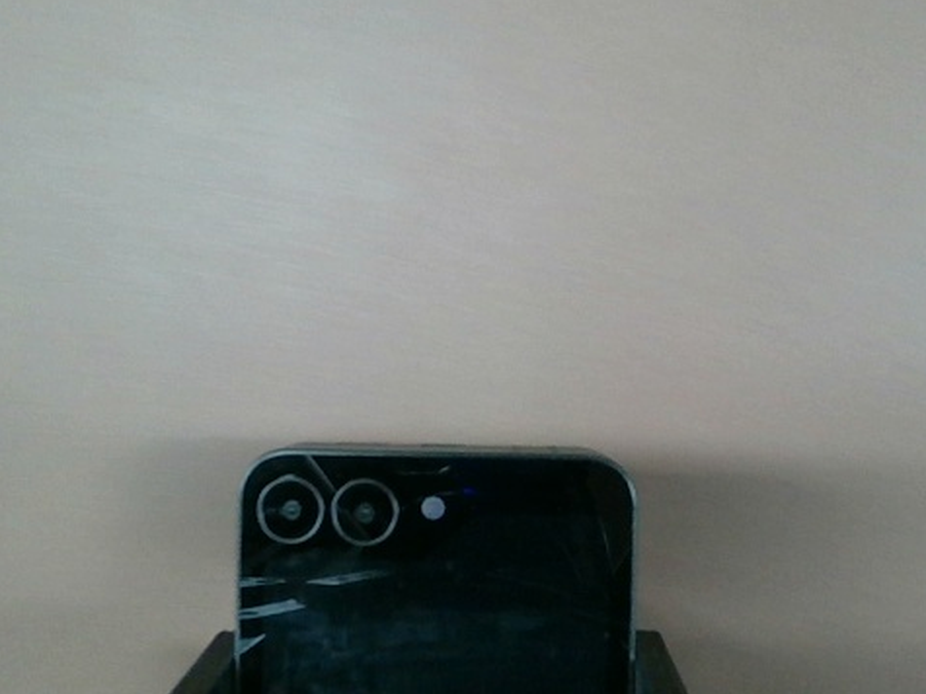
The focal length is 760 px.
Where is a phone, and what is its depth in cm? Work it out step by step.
Pixel: (433, 595)
Opposite edges: (238, 639), (632, 642)
Size in the image = √((632 − 238)² + (642 − 639)²) = 394 px
Actual size ≈ 7.2 cm
Depth = focal length × actual size / size in the image = 760 × 7.2 / 394 = 13.9 cm
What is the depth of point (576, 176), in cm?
18.7
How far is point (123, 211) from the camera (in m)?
0.184
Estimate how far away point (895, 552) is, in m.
0.195
